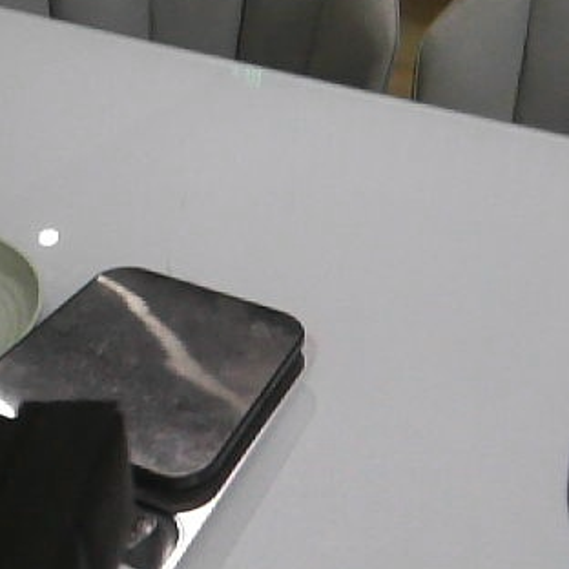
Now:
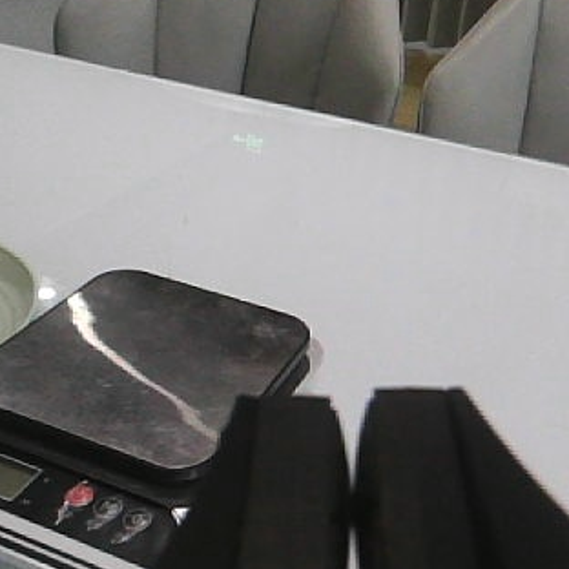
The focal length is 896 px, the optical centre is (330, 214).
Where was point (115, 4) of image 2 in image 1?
out of view
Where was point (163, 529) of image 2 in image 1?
[166, 536]
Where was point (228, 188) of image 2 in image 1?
[225, 166]
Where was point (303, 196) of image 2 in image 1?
[298, 172]
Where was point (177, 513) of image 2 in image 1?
[180, 519]
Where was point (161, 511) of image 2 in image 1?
[164, 517]
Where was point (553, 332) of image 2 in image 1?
[540, 316]
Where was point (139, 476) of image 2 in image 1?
[141, 483]
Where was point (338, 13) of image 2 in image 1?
out of view
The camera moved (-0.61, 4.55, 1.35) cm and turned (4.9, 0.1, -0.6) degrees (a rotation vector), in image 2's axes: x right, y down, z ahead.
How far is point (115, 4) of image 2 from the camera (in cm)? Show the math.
Same point in image 1: out of view, so can't triangulate
Depth ≈ 122.9 cm
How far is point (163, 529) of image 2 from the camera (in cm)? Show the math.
Same point in image 1: (166, 536)
Lens distortion: small
Without the rotation = (166, 536) rotated by (-4.9, -0.1, 0.6) degrees = (155, 624)
Parallax in y = 624 - 529 = 95 px
Pixels from centre = 624 - 214 = 410 px
Depth = (focal length * move down - pixels from centre * move ahead) / parallax = (896 * 4.55 - 410 * 1.35) / 95 = (4076.8 - 553.5) / 95 = 3523.3 / 95 = 37.1 cm
